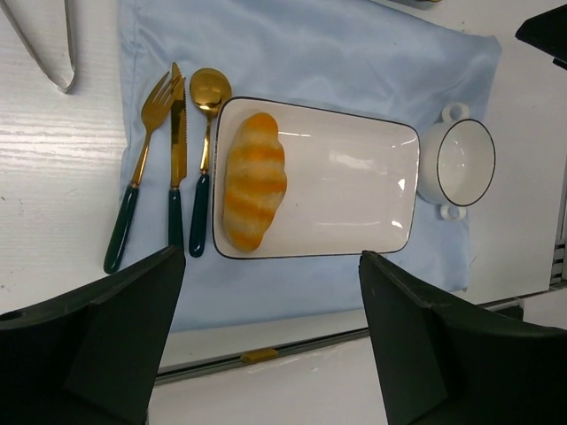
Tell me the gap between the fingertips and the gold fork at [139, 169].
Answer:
0.210 meters
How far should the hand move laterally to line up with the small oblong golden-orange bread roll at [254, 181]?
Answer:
left by 0.021 meters
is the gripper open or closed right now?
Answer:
the gripper is open, with a wide gap between its two dark fingers.
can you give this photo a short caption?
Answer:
table setting on a blue cloth
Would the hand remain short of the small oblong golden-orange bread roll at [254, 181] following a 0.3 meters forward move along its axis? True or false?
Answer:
false
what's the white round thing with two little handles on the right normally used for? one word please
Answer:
serving
